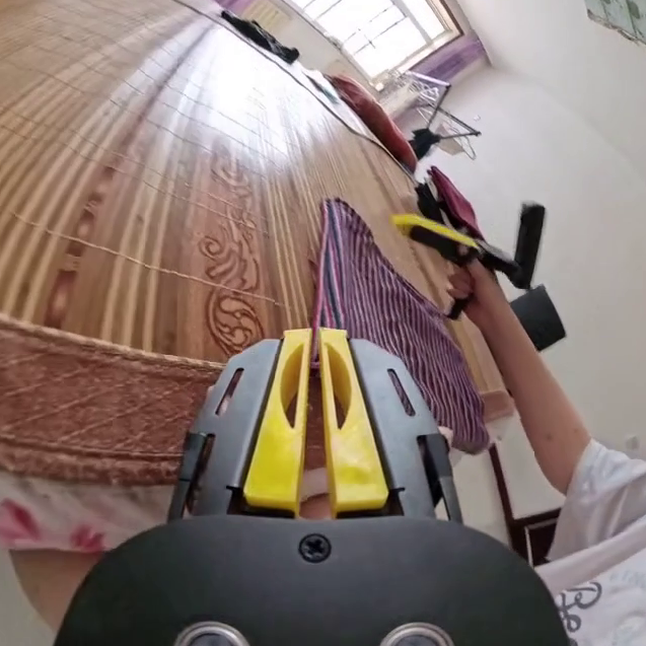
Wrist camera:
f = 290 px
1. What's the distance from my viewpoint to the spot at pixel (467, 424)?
41.3cm
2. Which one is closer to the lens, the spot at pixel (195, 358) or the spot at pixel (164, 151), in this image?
the spot at pixel (195, 358)
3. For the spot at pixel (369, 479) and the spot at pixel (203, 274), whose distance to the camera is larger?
the spot at pixel (203, 274)
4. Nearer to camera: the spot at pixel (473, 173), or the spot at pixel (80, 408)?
the spot at pixel (80, 408)
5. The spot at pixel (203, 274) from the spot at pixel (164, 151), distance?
15.3cm
